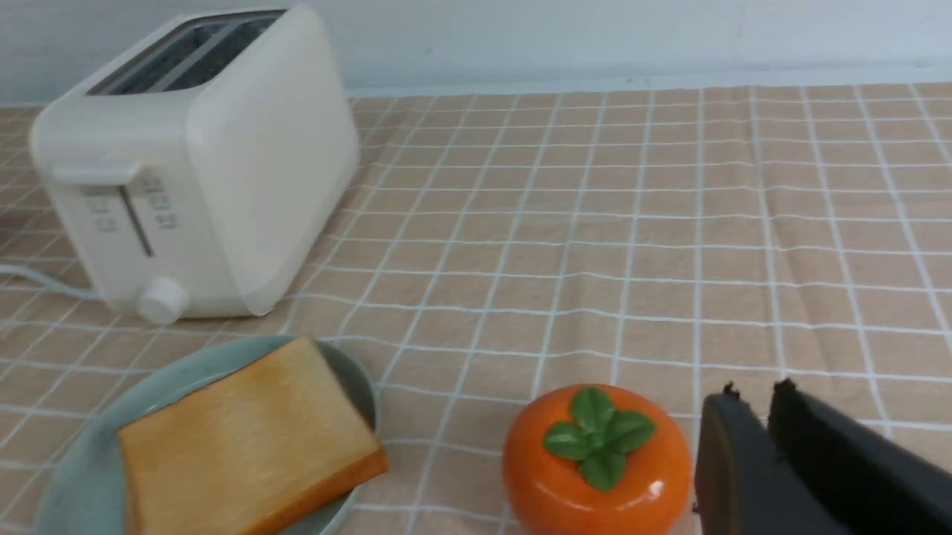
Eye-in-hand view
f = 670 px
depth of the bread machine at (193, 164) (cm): 39.7
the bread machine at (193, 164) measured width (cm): 23.9
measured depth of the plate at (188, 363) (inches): 17.3
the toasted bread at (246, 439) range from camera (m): 0.362
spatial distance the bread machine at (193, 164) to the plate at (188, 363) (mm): 131
